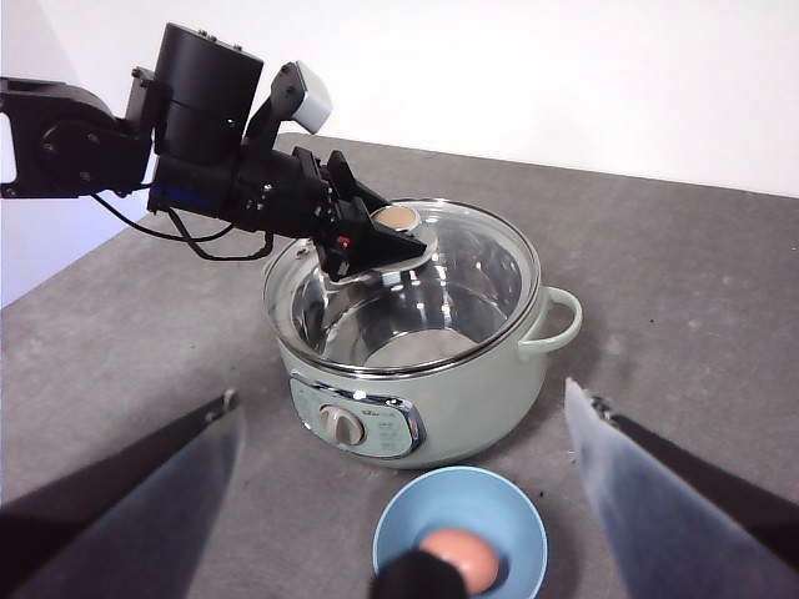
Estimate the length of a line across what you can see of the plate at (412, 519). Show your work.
Actual span ≈ 11.7 cm
Edges: (386, 507), (547, 553)
Apparent span = √((547 − 386)² + (553 − 507)²) = 167 px
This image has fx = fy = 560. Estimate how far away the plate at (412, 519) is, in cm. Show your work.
Depth = focal length × actual span / apparent span = 560 × 11.7 / 167 = 39.2 cm
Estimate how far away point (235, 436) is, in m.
0.12
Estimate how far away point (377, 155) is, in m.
0.97
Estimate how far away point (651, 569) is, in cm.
9.9
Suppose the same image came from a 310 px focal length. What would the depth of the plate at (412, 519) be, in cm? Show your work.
Depth = focal length × actual span / apparent span = 310 × 11.7 / 167 = 21.7 cm
